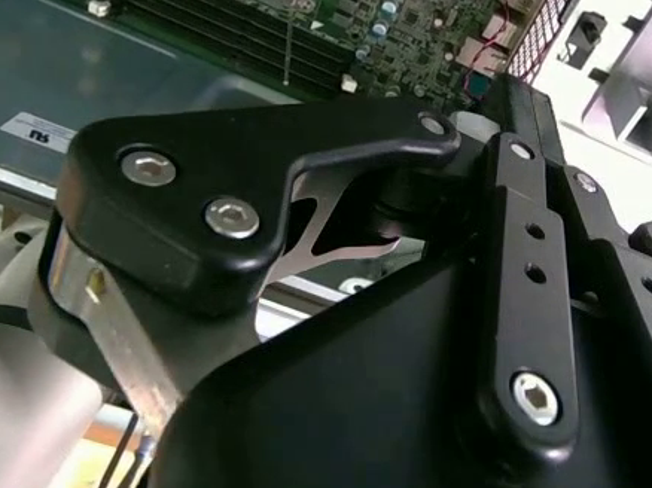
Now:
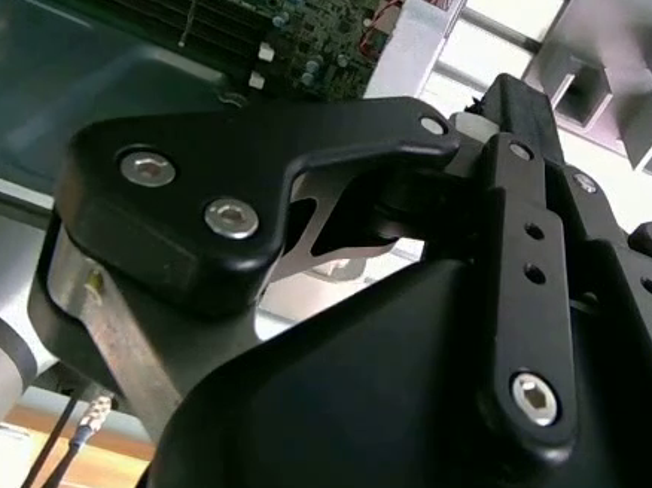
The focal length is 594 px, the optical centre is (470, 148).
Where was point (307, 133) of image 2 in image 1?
on the gripper
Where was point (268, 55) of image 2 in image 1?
[351, 87]
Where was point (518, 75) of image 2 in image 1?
[584, 103]
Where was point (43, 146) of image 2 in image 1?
hidden
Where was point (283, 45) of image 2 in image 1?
[364, 76]
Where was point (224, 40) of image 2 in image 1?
[305, 71]
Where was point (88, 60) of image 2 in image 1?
[182, 93]
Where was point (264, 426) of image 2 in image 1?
on the gripper
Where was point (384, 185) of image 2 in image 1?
on the gripper
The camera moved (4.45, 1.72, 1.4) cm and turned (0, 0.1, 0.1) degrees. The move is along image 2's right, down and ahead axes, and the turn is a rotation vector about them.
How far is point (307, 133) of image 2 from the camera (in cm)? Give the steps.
In image 1: it moves with the camera, so can't triangulate
Estimated depth ≈ 9.4 cm
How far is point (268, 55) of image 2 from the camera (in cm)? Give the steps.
In image 1: (351, 87)
Lens distortion: small
Without the rotation = (351, 87) rotated by (0, -0.1, -0.1) degrees = (350, 87)
Disparity in x = 350 - 268 = 82 px
Pixels from centre = 350 - 470 = -120 px
Depth = (focal length * move right - pixels from centre * move ahead) / disparity = (594 * 4.45 - (-120) * 1.4) / 82 = (2643.3 - (-168)) / 82 = 2811.3 / 82 = 34.3 cm
